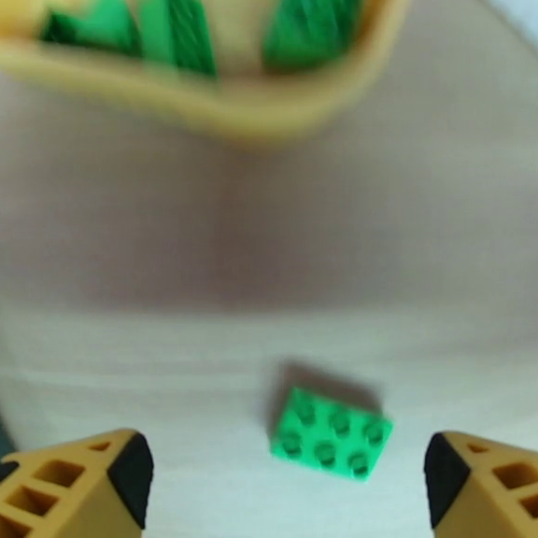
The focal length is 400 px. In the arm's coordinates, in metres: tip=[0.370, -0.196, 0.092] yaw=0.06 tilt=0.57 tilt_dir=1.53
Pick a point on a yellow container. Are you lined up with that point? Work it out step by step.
Yellow container: at (249, 105)
Going straight down, the gripper lands at: (277, 384)
Gap right in the picture ≈ -0.012 m
Gap up in the picture ≈ 0.099 m
Picture right, in the arm's axes = (cos(yaw), sin(yaw)) = (cos(0.06), sin(0.06)) = (0.998, 0.060)
Picture up, in the arm's axes = (-sin(yaw), cos(yaw)) = (-0.060, 0.998)
Move = gap right · picture right + gap up · picture up = -0.012 · (0.998, 0.060) + 0.099 · (-0.060, 0.998) = (-0.018, 0.098) m
New position = tip + move = (0.370, -0.196) + (-0.018, 0.098) = (0.352, -0.098) m
Length of the move = √((-0.018)² + 0.098²) = 0.100 m
Lined up (within 0.02 m)? 0.100 ≥ 0.02, so no
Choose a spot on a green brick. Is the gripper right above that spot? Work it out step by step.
Green brick: at (322, 434)
Going straight down, the gripper lands at: (277, 384)
Gap right in the picture ≈ 0.018 m
Gap up in the picture ≈ -0.019 m
Picture right, in the arm's axes = (cos(yaw), sin(yaw)) = (cos(0.06), sin(0.06)) = (0.998, 0.060)
Picture up, in the arm's axes = (-sin(yaw), cos(yaw)) = (-0.060, 0.998)
Move = gap right · picture right + gap up · picture up = 0.018 · (0.998, 0.060) + (-0.019) · (-0.060, 0.998) = (0.019, -0.018) m
New position = tip + move = (0.370, -0.196) + (0.019, -0.018) = (0.389, -0.214) m
Length of the move = √(0.019² + (-0.018)²) = 0.026 m
Lined up (within 0.02 m)? 0.026 ≥ 0.02, so no
